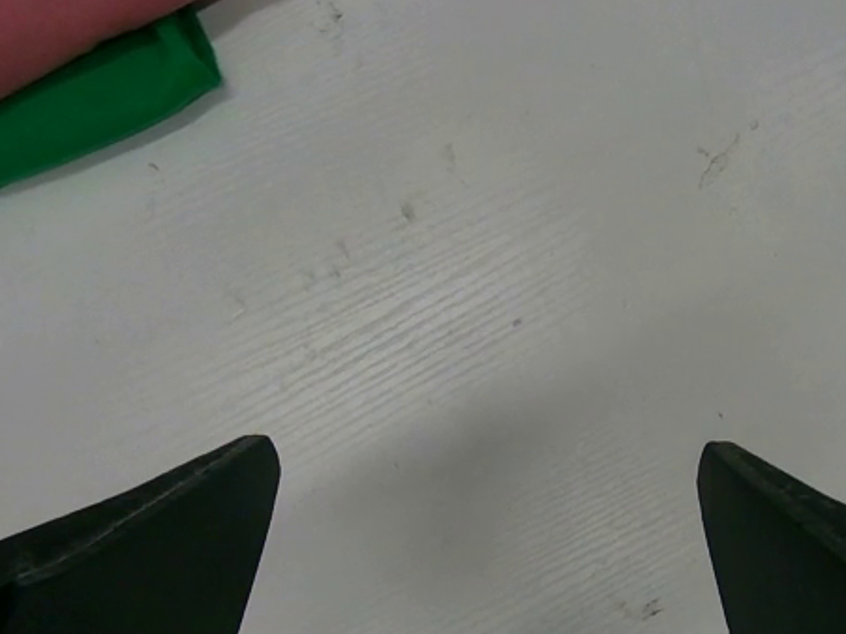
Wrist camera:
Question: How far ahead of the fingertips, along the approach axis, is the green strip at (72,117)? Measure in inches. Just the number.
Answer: 6

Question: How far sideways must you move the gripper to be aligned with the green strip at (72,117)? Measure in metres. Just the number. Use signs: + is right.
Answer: -0.16

